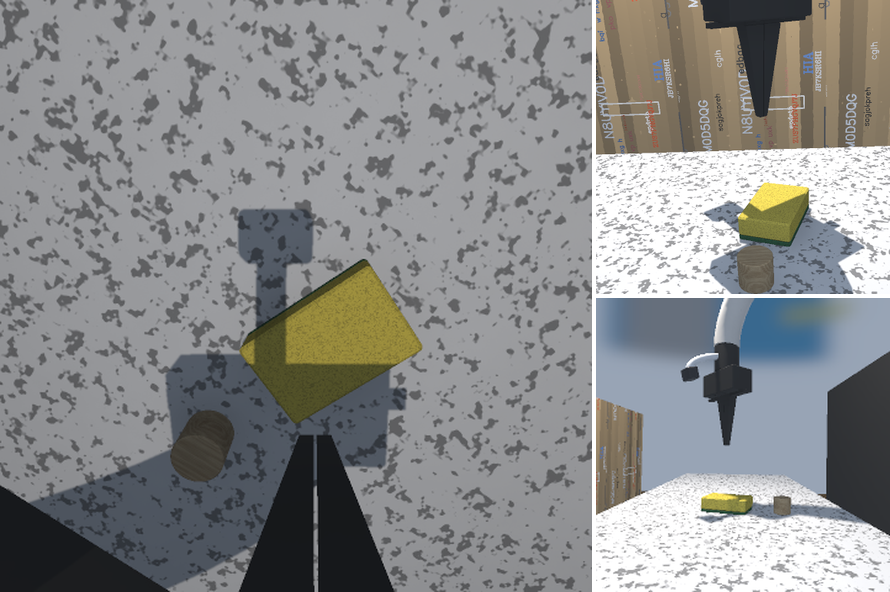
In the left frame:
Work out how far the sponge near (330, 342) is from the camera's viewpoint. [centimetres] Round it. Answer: 26 cm.
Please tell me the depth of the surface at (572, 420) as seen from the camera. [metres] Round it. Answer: 0.29 m.
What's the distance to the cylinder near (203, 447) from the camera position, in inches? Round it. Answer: 11 in.
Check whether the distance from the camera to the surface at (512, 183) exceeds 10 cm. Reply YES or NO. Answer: YES.
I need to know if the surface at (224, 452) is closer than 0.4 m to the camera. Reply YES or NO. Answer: YES.
